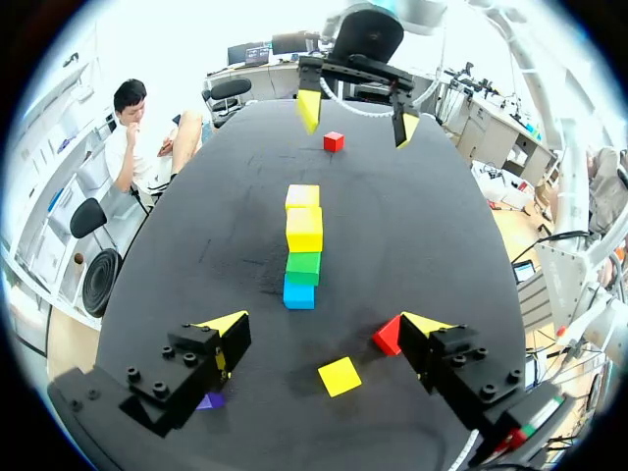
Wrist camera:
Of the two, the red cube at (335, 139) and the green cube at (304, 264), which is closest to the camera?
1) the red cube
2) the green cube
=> 2
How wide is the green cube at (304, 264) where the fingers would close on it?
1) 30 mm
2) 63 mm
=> 1
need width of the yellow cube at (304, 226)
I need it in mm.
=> 31 mm
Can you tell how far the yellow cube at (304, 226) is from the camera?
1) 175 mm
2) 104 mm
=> 1
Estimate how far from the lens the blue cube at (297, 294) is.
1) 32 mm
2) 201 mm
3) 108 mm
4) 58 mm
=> 2
